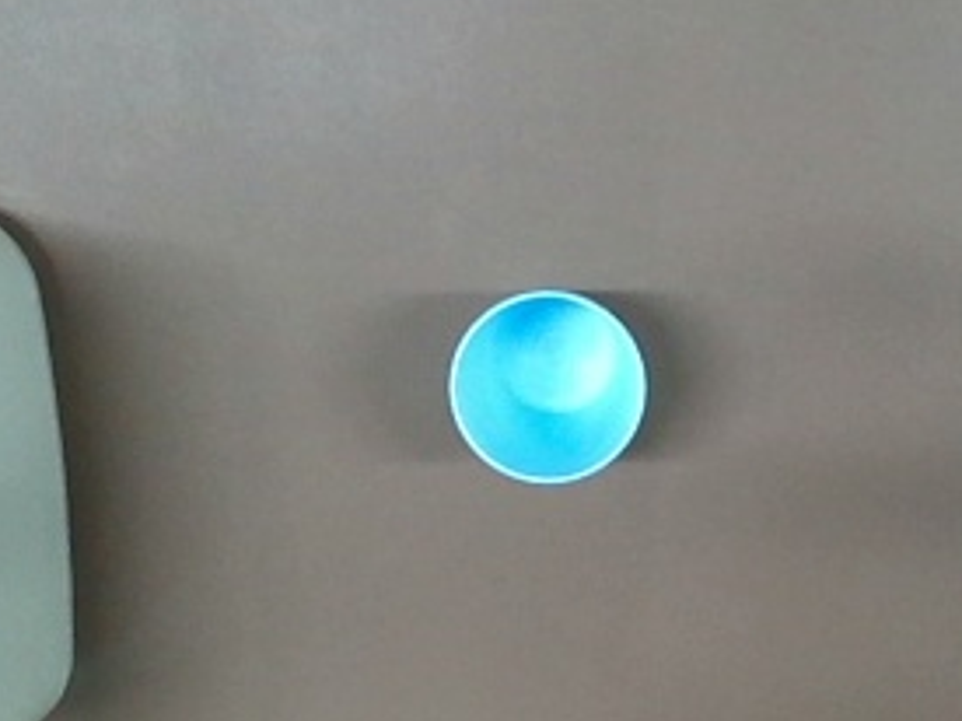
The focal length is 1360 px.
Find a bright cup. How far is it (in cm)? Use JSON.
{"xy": [547, 376], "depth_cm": 60.9}
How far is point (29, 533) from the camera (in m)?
0.58
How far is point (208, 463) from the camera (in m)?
0.63
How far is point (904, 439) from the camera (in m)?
0.62
